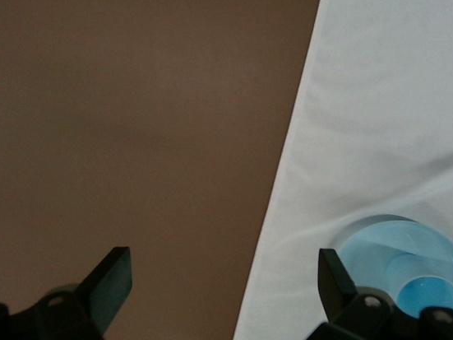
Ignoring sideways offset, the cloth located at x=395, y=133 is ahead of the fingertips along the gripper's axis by 275 mm.
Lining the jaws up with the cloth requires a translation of 217 mm right and 55 mm up.
